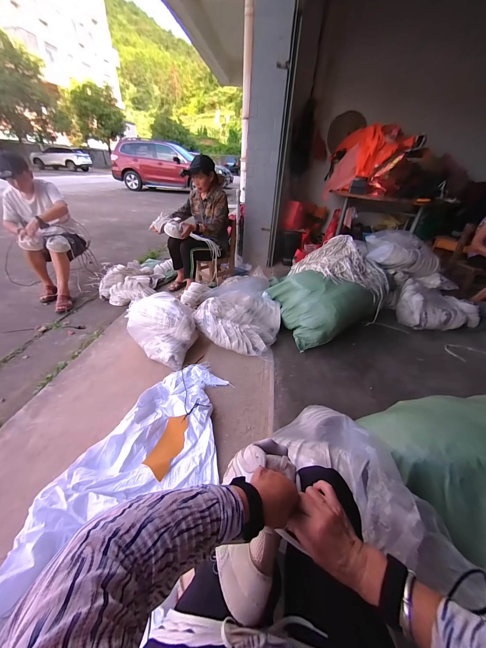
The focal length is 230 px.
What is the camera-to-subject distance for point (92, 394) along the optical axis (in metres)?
1.22

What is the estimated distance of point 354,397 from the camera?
1216 millimetres

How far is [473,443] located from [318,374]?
71.8cm

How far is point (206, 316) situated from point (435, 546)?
1280mm

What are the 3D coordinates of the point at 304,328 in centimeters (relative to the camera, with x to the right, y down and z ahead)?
(38.7, 2.7, 145.7)

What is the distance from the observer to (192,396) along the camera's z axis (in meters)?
1.10

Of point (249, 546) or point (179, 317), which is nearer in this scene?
point (249, 546)

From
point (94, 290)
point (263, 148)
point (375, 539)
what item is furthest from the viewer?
point (94, 290)

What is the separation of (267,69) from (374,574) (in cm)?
273.7

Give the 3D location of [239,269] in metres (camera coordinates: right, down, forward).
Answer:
(-0.044, -0.654, 2.796)

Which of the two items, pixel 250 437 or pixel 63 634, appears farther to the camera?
pixel 250 437

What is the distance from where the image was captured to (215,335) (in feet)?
4.67

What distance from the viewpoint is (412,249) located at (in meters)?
1.90

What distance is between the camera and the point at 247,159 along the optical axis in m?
2.20

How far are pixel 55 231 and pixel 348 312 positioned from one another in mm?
2677

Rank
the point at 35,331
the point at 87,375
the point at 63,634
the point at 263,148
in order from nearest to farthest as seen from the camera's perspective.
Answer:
the point at 63,634 < the point at 87,375 < the point at 35,331 < the point at 263,148

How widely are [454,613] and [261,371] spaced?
108.4 cm

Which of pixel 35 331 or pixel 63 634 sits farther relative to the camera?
pixel 35 331

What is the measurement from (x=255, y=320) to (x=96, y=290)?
5.996 feet

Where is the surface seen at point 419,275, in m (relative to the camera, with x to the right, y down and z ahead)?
(1.518, -0.422, 1.994)

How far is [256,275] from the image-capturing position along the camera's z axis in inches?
93.33

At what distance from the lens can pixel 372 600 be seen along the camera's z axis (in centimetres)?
30.4

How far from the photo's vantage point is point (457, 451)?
0.68 meters
